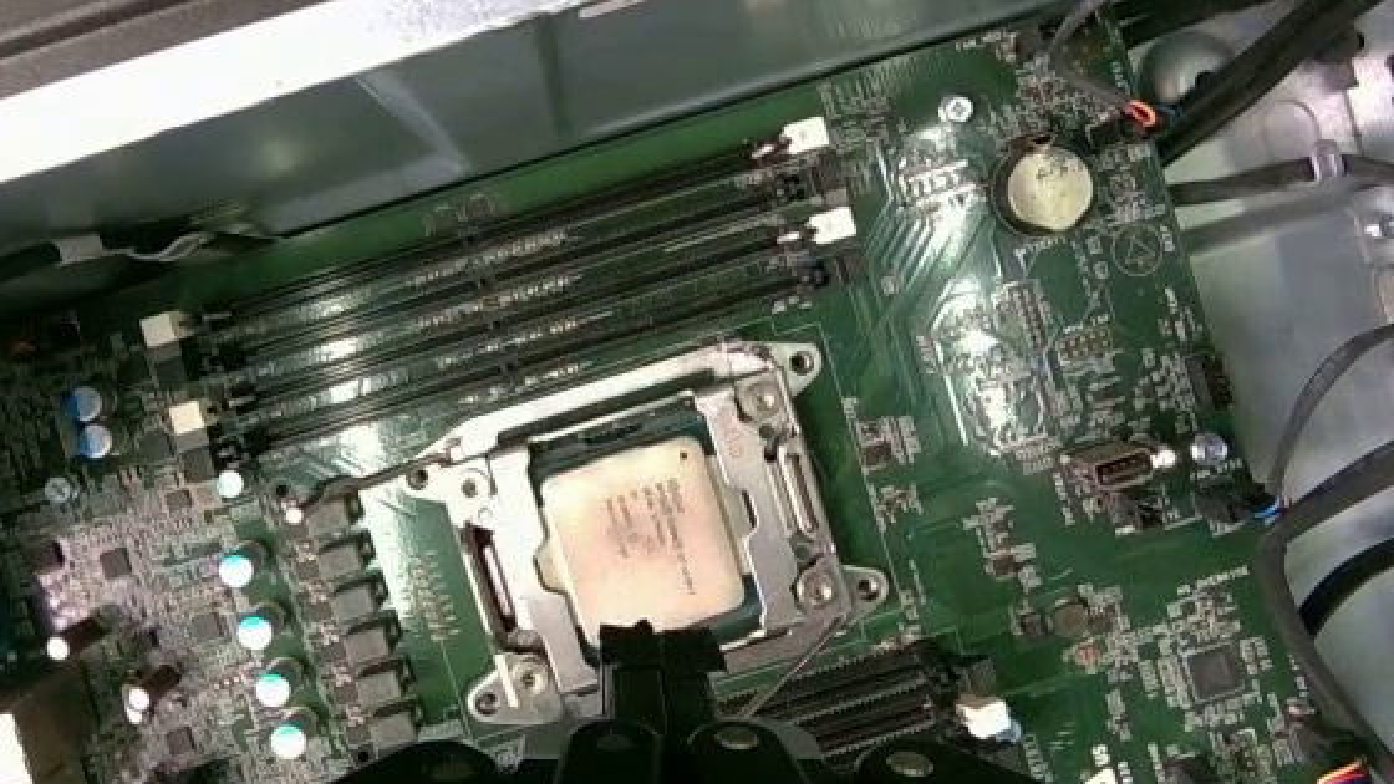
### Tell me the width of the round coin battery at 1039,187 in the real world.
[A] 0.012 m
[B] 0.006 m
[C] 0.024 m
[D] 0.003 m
[C] 0.024 m

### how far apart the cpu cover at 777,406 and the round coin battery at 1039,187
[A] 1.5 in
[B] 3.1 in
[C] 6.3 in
[B] 3.1 in

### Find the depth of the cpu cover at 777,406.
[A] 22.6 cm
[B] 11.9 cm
[A] 22.6 cm

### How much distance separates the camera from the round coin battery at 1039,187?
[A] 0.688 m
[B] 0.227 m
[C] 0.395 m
[B] 0.227 m

